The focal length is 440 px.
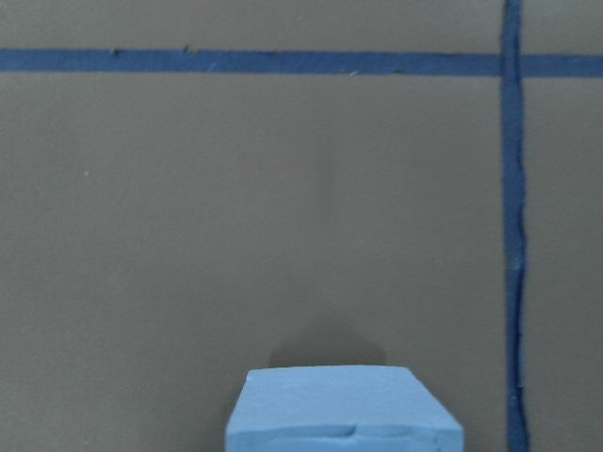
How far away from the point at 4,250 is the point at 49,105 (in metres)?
0.064

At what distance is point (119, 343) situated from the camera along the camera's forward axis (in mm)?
179

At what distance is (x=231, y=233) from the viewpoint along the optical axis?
0.182m

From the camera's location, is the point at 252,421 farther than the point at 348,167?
No

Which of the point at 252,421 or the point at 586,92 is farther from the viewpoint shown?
the point at 586,92

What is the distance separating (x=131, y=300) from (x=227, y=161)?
0.229 ft

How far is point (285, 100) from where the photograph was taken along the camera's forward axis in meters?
0.186

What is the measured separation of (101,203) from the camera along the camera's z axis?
0.183 m

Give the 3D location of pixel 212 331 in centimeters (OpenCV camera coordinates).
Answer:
(-3.7, 4.2, 17.9)

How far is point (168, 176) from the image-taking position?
0.604 feet

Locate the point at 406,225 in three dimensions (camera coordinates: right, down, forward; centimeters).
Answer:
(4.4, -0.1, 18.2)

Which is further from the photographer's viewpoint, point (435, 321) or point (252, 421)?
point (435, 321)

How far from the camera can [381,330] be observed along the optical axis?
0.590 feet

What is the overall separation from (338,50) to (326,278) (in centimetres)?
9.7

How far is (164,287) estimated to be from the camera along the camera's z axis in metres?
0.181

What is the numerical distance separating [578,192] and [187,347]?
0.574ft

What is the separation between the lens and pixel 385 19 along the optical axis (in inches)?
7.40

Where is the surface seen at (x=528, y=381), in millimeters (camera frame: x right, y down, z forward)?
(92, 62, 178)

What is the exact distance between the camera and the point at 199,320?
18.0 centimetres

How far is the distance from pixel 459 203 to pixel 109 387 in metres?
0.162

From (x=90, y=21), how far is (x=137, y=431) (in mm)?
174
